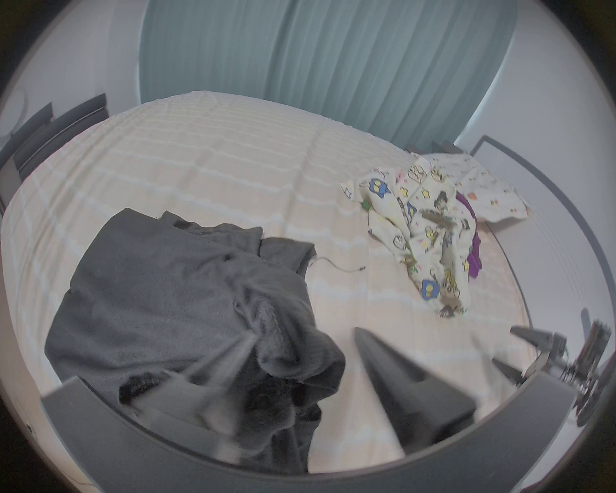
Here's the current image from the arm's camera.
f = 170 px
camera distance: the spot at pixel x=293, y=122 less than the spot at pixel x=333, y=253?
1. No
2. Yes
1
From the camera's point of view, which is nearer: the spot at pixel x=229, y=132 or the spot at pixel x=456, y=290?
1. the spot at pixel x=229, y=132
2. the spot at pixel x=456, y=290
2
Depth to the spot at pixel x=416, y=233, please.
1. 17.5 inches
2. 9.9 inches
2
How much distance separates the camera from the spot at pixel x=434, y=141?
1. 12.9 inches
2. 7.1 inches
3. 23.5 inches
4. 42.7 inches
4
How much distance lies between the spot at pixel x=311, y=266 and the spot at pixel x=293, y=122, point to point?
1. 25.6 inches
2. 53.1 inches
1
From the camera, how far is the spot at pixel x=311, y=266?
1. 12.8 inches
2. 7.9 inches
2
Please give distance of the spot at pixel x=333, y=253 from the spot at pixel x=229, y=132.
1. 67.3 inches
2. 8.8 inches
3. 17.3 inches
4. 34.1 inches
3
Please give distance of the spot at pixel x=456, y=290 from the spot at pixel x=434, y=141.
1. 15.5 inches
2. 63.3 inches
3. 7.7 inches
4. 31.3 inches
2
